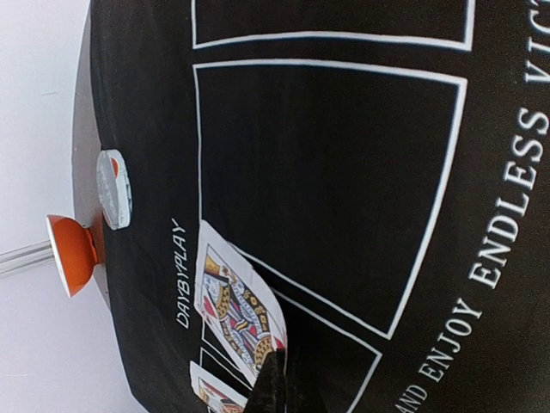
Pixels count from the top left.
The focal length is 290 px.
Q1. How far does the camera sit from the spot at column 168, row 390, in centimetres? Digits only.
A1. 22.5

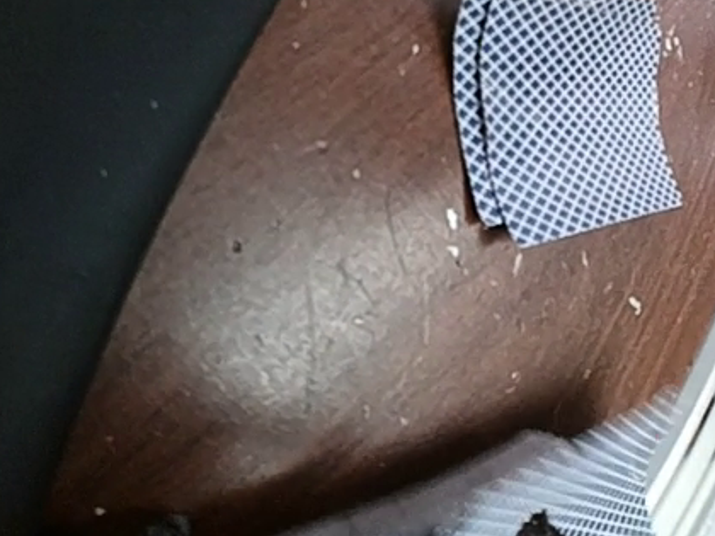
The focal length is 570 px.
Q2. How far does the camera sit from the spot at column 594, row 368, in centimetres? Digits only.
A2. 15.9

